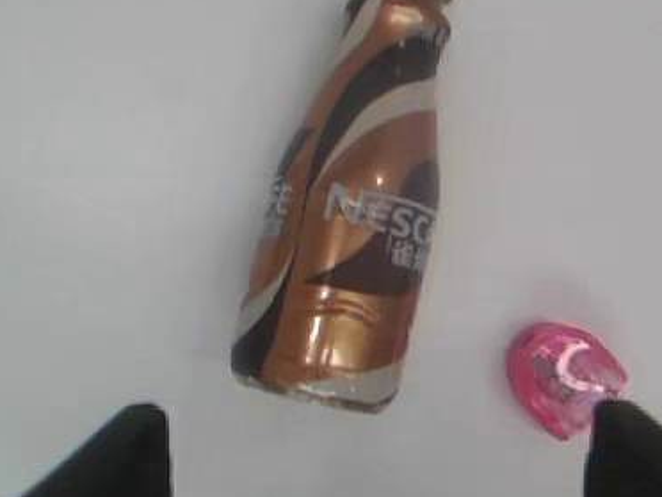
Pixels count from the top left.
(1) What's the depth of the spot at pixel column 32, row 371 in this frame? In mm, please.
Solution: about 316 mm
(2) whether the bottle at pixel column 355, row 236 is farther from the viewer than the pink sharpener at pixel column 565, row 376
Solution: no
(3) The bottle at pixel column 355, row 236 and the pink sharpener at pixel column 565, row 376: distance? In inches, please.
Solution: about 4.2 in
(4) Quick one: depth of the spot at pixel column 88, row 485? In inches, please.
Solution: about 3.7 in
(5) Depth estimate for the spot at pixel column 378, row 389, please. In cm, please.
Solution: about 27.5 cm
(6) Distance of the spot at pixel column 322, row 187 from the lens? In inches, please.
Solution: about 10.7 in
